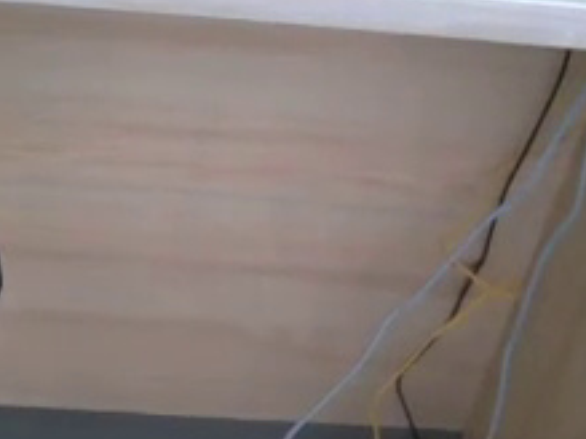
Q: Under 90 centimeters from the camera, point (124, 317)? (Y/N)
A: N.
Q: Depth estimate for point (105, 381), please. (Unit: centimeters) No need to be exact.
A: I'd estimate 123 centimeters.
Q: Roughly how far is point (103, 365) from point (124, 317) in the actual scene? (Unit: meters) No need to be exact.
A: Close to 0.11 meters.
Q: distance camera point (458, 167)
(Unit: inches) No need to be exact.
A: About 39 inches.
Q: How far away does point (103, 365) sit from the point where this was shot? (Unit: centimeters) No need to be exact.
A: 120 centimeters or so.
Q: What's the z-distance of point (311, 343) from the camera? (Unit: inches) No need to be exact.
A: I'd estimate 46 inches.
